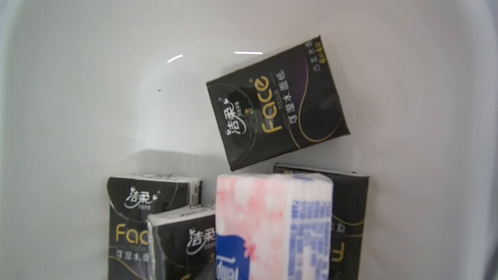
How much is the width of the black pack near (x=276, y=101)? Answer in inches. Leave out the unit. 2.4
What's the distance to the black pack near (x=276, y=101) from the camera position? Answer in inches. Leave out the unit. 4.1
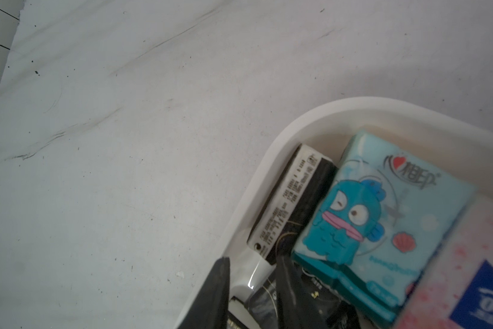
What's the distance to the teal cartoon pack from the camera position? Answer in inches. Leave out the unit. 3.7
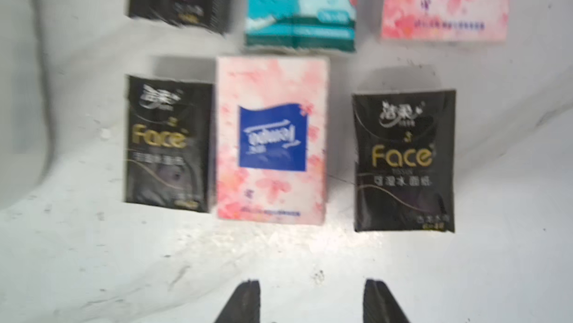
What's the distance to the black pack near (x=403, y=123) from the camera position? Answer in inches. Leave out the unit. 5.6
